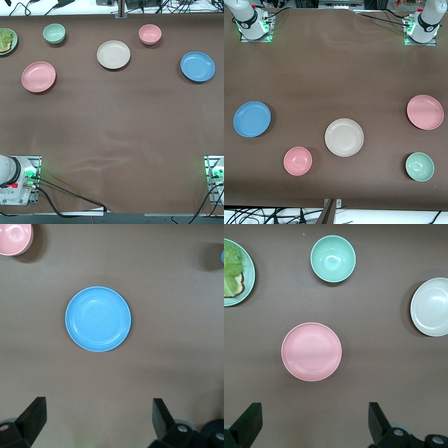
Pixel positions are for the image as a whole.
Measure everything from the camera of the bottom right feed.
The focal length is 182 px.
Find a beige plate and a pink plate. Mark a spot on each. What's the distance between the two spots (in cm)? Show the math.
Beige plate: pixel (438, 307), depth ≈ 61.8 cm
Pink plate: pixel (312, 351), depth ≈ 61.9 cm
Difference in the image plane ≈ 45.9 cm
Depth difference = 61.9 - 61.8 = 0.1 cm
Distance = √(difference in the image plane² + depth difference²) = √(45.9² + 0.1²) = 45.9 cm
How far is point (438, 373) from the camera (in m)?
0.663
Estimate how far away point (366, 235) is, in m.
0.581
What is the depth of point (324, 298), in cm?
60.0
